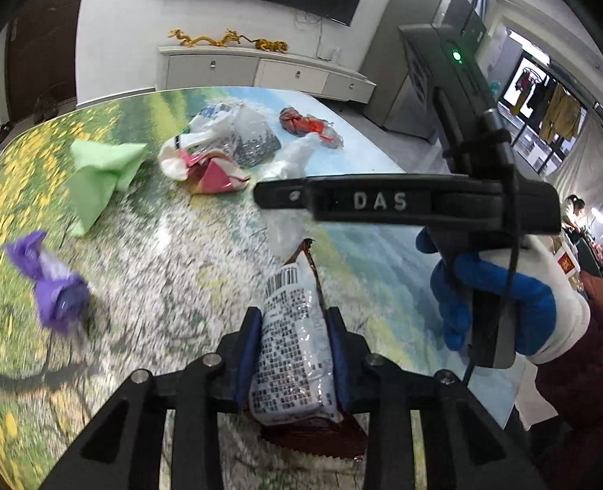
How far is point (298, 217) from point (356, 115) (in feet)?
7.605

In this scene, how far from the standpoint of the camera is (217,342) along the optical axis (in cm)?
11.5

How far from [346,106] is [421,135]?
3.119ft

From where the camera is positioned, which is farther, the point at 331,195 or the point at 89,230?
the point at 89,230

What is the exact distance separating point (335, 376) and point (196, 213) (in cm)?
14.2

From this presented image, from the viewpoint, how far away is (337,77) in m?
1.637

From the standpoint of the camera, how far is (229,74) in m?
1.225

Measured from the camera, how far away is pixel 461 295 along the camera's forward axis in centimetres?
11.8

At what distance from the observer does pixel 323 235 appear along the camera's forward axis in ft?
0.617

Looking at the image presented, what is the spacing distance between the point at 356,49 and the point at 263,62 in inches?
43.94

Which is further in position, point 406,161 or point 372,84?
point 372,84

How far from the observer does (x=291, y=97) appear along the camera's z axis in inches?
15.39

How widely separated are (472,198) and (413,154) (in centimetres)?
217.4

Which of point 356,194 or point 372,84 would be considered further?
point 372,84

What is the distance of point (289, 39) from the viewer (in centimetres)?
141.4

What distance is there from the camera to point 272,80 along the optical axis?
1420mm

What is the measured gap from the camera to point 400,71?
1.629 metres

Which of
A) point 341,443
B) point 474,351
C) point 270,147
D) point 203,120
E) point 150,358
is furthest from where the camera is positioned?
point 270,147

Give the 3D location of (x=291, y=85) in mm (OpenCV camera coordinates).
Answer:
(-65, -1180, 1532)

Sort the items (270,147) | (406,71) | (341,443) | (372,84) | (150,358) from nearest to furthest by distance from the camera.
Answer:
(341,443) < (150,358) < (270,147) < (406,71) < (372,84)

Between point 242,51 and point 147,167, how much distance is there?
1490 mm

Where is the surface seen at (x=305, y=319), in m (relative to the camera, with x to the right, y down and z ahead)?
(0.002, 0.031, 0.098)

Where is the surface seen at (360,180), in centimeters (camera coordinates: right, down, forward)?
(2.2, -2.4, 8.8)
